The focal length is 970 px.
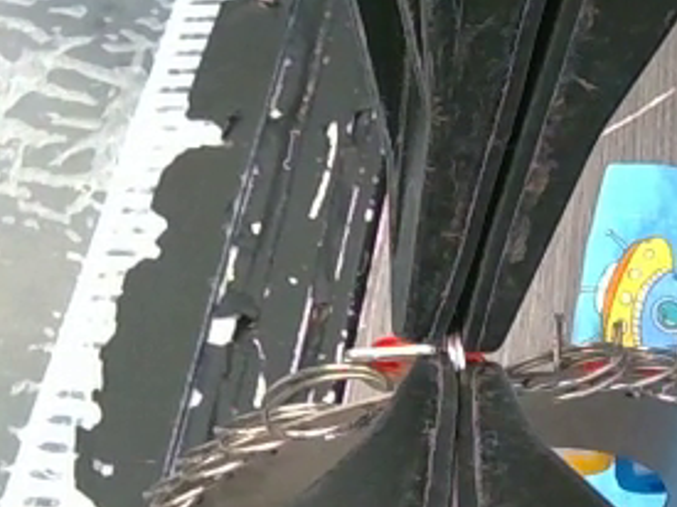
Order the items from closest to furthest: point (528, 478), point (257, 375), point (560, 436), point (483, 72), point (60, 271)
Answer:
1. point (528, 478)
2. point (483, 72)
3. point (560, 436)
4. point (257, 375)
5. point (60, 271)

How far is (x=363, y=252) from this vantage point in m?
0.409

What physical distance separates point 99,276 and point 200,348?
0.063 m

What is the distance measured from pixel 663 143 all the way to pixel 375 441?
320 millimetres

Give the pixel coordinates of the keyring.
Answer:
(670, 392)

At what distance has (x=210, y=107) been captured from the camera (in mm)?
467

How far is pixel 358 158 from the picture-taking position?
0.433 m

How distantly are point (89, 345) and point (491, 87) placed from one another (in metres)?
0.336

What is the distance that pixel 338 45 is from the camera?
0.466m

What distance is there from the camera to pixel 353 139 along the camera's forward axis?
0.439 metres

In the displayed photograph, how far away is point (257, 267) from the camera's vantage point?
1.377ft

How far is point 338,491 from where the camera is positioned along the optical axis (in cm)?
9.3

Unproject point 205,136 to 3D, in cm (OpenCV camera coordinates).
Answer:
(-6.0, -5.4, 46.0)

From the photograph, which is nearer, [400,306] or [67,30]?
[400,306]

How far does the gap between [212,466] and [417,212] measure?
7.2 cm

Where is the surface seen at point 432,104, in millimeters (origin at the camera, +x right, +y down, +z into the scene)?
(12, -18, 117)

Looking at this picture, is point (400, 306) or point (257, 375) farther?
point (257, 375)

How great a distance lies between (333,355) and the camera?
39.0 centimetres
